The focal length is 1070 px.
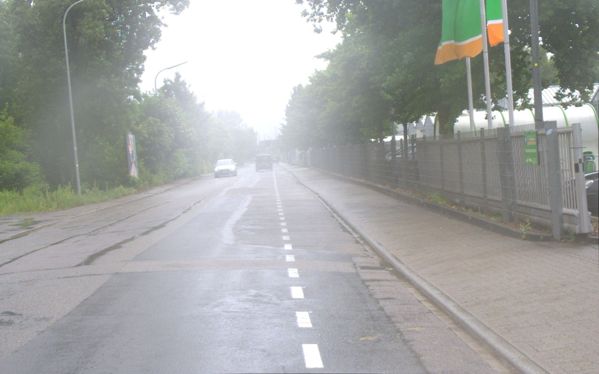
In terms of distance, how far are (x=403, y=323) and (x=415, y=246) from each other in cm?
768

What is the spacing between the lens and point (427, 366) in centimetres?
791

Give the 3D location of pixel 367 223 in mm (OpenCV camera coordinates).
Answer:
(1591, 907, 24240)

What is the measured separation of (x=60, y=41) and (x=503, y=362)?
53794 millimetres

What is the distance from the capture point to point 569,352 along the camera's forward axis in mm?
8284

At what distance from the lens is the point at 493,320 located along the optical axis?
1008cm

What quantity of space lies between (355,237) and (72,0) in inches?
1602

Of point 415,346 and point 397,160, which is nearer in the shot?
point 415,346

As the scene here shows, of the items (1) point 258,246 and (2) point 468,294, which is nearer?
(2) point 468,294

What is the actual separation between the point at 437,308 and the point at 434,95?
1828 cm

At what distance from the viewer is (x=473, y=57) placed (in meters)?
23.2

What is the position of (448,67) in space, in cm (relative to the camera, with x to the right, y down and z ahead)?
(389, -299, 2765)

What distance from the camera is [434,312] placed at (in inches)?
438

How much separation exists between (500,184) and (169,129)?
57.5 metres

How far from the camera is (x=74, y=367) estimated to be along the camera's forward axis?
776 centimetres

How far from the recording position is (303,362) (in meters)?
8.04

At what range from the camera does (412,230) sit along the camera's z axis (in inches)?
842

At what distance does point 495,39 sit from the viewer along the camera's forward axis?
2197 cm

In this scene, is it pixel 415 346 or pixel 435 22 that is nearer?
pixel 415 346

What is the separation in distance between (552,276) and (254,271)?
4166mm

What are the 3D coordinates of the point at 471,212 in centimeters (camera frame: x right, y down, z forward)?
(362, 61, 2221)

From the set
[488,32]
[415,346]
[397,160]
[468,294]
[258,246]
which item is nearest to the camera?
[415,346]

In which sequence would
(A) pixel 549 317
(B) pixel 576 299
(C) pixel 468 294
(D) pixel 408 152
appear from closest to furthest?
(A) pixel 549 317
(B) pixel 576 299
(C) pixel 468 294
(D) pixel 408 152
